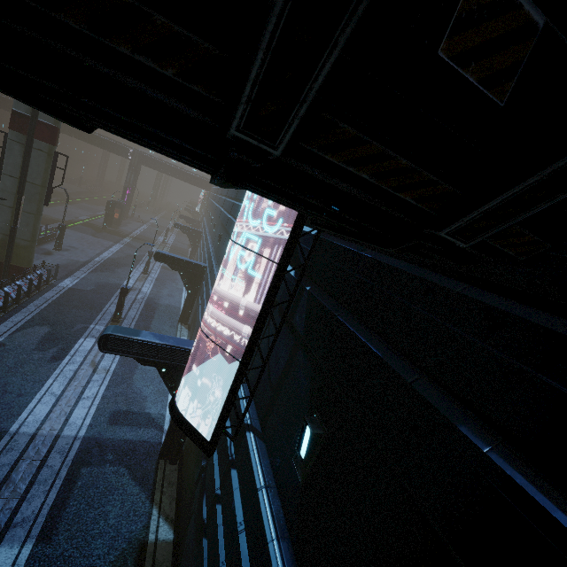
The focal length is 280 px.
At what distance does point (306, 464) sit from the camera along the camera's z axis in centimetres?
389

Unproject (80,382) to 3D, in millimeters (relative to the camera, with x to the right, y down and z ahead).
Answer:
(-9200, 4470, 12828)

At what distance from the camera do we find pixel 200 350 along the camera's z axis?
967 centimetres

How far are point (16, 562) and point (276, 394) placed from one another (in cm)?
811

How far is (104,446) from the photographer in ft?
34.4

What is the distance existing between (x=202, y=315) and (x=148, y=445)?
6.62 meters

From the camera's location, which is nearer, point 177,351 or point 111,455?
point 177,351

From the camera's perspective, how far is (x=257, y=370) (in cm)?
665

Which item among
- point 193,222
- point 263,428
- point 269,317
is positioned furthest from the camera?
point 193,222

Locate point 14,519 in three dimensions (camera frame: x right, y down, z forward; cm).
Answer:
(-729, 640, 769)

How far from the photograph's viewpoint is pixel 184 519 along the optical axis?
28.3 ft

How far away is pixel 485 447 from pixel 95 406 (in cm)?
1429

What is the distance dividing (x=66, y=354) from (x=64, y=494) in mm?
7497

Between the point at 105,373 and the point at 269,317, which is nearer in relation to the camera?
the point at 269,317

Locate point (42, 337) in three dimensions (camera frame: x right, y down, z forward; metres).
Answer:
(-12.43, 2.82, 14.65)

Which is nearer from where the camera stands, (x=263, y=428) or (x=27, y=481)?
(x=263, y=428)

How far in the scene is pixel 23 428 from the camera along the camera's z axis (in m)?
10.0

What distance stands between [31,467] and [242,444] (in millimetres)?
8256

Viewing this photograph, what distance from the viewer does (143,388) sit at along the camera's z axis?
1397 centimetres

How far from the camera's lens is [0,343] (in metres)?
13.3

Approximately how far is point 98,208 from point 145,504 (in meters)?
62.3

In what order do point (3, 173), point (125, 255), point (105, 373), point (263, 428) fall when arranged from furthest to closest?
point (125, 255) → point (3, 173) → point (105, 373) → point (263, 428)

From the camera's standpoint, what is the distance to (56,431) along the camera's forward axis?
1034 centimetres
